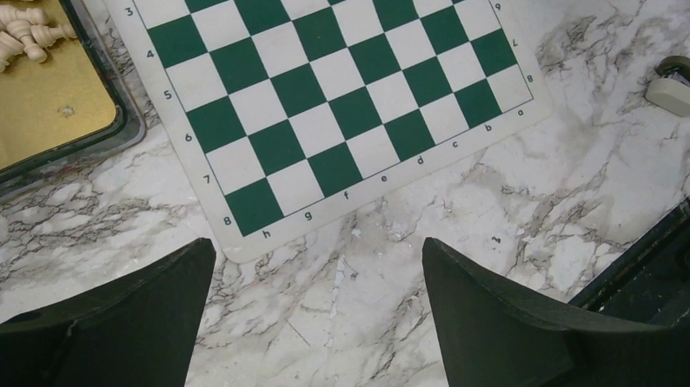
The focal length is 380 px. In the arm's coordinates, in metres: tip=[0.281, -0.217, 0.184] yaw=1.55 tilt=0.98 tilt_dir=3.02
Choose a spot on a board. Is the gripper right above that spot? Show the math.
Board: at (330, 89)
Going straight down, the gripper lands at: (293, 240)
Offset right in the image ~ 0.030 m
Offset up in the image ~ 0.130 m
Image right, in the arm's axes = (cos(yaw), sin(yaw)) = (cos(1.55), sin(1.55)) = (0.021, 1.000)
Image up, in the arm's axes = (-sin(yaw), cos(yaw)) = (-1.000, 0.021)
Move = offset right * image right + offset up * image up = 0.030 * (0.021, 1.000) + 0.130 * (-1.000, 0.021) = (-0.129, 0.033) m
Target = tip + move = (0.281, -0.217) + (-0.129, 0.033) = (0.152, -0.184) m
Length of the move = sqrt((-0.129)**2 + 0.033**2) = 0.133 m
Lined up (within 0.02 m)? 0.133 >= 0.02, so no
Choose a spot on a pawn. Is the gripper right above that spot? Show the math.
Pawn: at (10, 47)
Going straight down, the gripper lands at: (293, 240)
Offset right in the image ~ -0.207 m
Offset up in the image ~ 0.140 m
Image right, in the arm's axes = (cos(yaw), sin(yaw)) = (cos(1.55), sin(1.55)) = (0.021, 1.000)
Image up, in the arm's axes = (-sin(yaw), cos(yaw)) = (-1.000, 0.021)
Move = offset right * image right + offset up * image up = -0.207 * (0.021, 1.000) + 0.140 * (-1.000, 0.021) = (-0.144, -0.204) m
Target = tip + move = (0.281, -0.217) + (-0.144, -0.204) = (0.137, -0.421) m
Length of the move = sqrt((-0.144)**2 + (-0.204)**2) = 0.250 m
Lined up (within 0.02 m)? 0.250 >= 0.02, so no
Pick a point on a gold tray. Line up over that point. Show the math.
Gold tray: at (38, 105)
Going straight down, the gripper lands at: (293, 240)
Offset right in the image ~ -0.195 m
Offset up in the image ~ 0.103 m
Image right, in the arm's axes = (cos(yaw), sin(yaw)) = (cos(1.55), sin(1.55)) = (0.021, 1.000)
Image up, in the arm's axes = (-sin(yaw), cos(yaw)) = (-1.000, 0.021)
Move = offset right * image right + offset up * image up = -0.195 * (0.021, 1.000) + 0.103 * (-1.000, 0.021) = (-0.107, -0.193) m
Target = tip + move = (0.281, -0.217) + (-0.107, -0.193) = (0.174, -0.410) m
Length of the move = sqrt((-0.107)**2 + (-0.193)**2) = 0.221 m
Lined up to begin with (within 0.02 m)? 0.221 >= 0.02, so no
